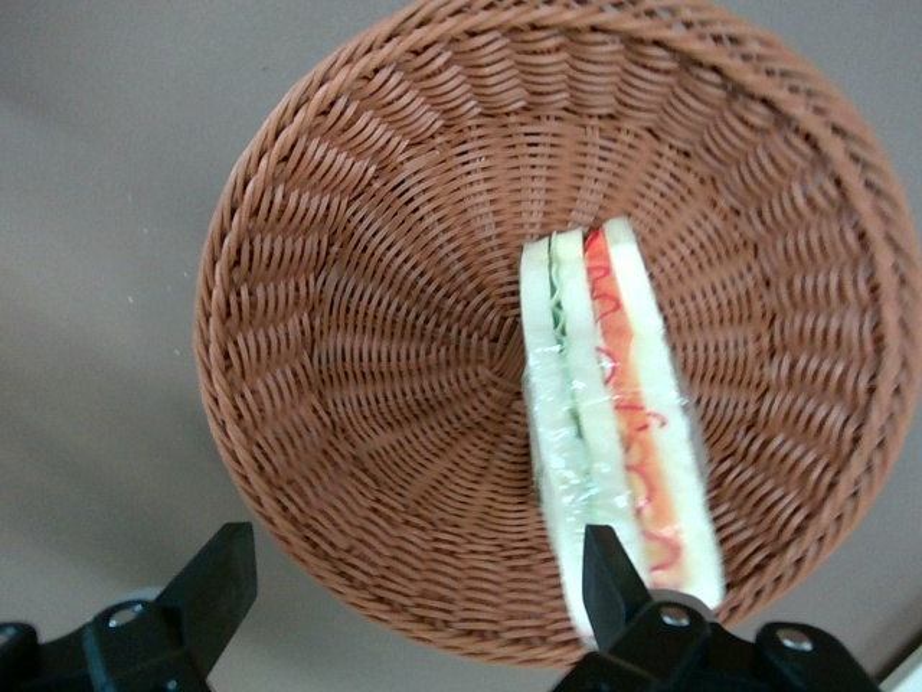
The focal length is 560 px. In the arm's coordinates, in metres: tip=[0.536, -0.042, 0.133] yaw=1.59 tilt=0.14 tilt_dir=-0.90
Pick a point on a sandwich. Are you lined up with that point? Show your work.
Sandwich: at (611, 418)
Going straight down, the gripper lands at: (465, 398)
Offset right in the picture ≈ 0.059 m
Offset up in the picture ≈ 0.020 m (measured in the arm's xy plane; from this camera angle, the point appears below the landing spot)
Picture right, in the arm's axes = (cos(yaw), sin(yaw)) = (cos(1.59), sin(1.59)) = (-0.019, 1.000)
Picture up, in the arm's axes = (-sin(yaw), cos(yaw)) = (-1.000, -0.019)
Move = offset right × picture right + offset up × picture up = 0.059 × (-0.019, 1.000) + 0.020 × (-1.000, -0.019) = (-0.021, 0.059) m
Target = tip + move = (0.536, -0.042) + (-0.021, 0.059) = (0.515, 0.017) m
Distance to move = √((-0.021)² + 0.059²) = 0.063 m
Lined up (within 0.02 m)? 0.063 ≥ 0.02, so no
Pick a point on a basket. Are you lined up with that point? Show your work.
Basket: at (362, 362)
Going straight down, the gripper lands at: (465, 398)
Offset right in the picture ≈ -0.052 m
Offset up in the picture ≈ 0.018 m
Picture right, in the arm's axes = (cos(yaw), sin(yaw)) = (cos(1.59), sin(1.59)) = (-0.019, 1.000)
Picture up, in the arm's axes = (-sin(yaw), cos(yaw)) = (-1.000, -0.019)
Move = offset right × picture right + offset up × picture up = -0.052 × (-0.019, 1.000) + 0.018 × (-1.000, -0.019) = (-0.017, -0.052) m
Target = tip + move = (0.536, -0.042) + (-0.017, -0.052) = (0.519, -0.094) m
Distance to move = √((-0.017)² + (-0.052)²) = 0.055 m
Lined up (within 0.02 m)? 0.055 ≥ 0.02, so no
